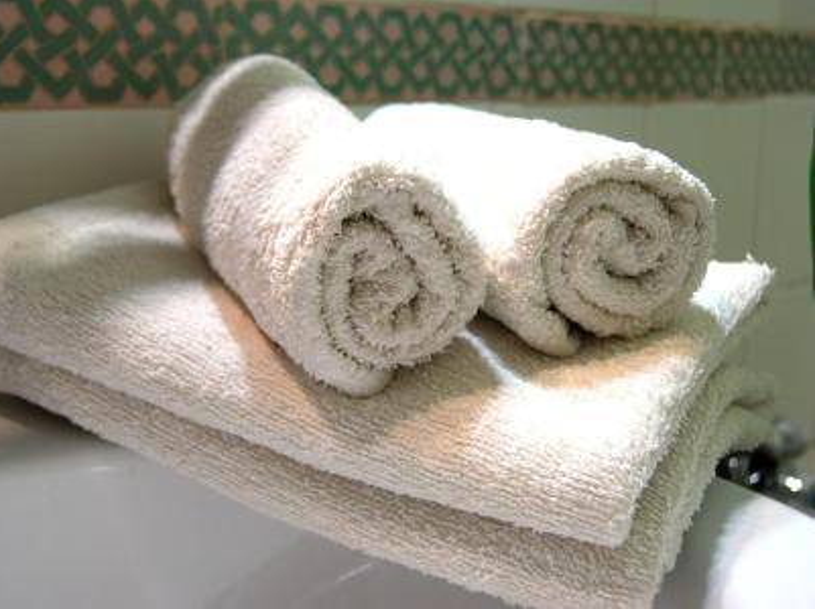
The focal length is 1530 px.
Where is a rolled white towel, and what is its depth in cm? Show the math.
Location: (563, 218)
Opposite edges: (377, 112), (690, 295)
Apparent size = √((690 − 377)² + (295 − 112)²) = 363 px
Physical size ≈ 18.4 cm
Depth = focal length × physical size ÷ apparent size = 1530 × 18.4 ÷ 363 = 77.6 cm
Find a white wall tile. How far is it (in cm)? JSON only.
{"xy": [68, 153], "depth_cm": 104.2}
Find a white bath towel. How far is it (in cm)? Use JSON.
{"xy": [391, 439], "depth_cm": 74.0}
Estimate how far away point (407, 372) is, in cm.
76.4
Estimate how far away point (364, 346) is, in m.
0.733
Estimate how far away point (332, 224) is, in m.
0.714
